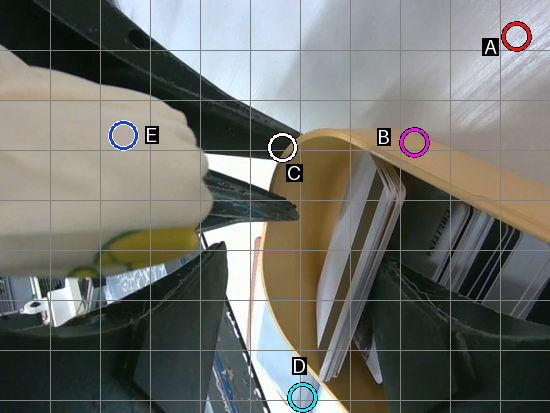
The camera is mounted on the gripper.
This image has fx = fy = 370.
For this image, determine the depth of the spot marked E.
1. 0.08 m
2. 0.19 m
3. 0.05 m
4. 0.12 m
1
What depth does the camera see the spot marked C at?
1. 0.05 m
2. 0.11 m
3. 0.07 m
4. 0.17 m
4
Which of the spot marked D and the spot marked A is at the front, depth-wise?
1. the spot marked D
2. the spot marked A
2
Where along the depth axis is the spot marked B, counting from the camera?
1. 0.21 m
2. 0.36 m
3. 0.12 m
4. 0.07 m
3
